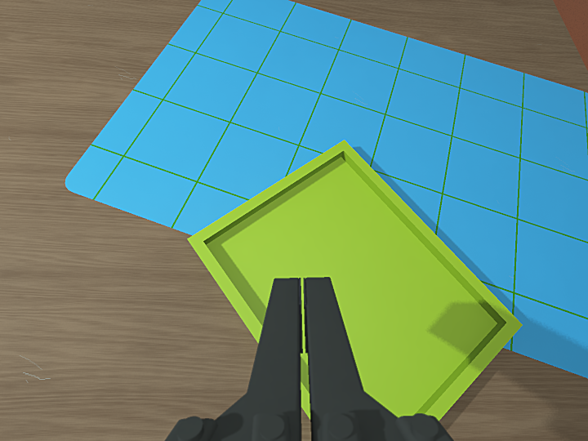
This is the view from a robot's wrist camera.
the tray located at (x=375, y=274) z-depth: 198 mm
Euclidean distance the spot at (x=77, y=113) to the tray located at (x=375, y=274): 254 mm
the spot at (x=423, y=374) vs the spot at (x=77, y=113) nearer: the spot at (x=423, y=374)
